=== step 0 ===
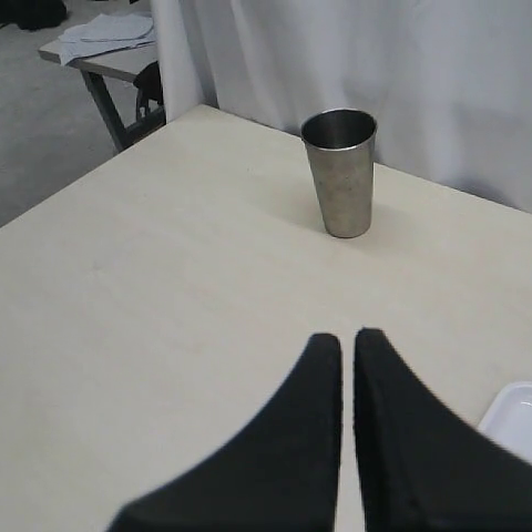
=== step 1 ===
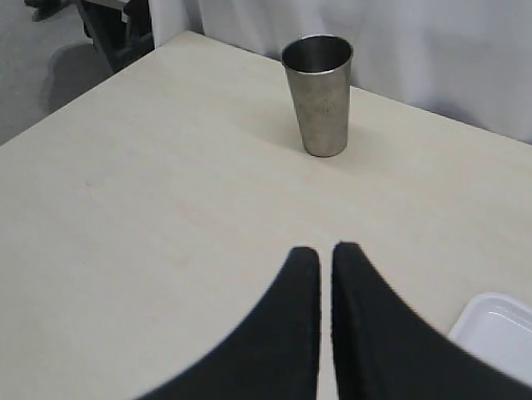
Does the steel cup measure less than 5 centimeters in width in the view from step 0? no
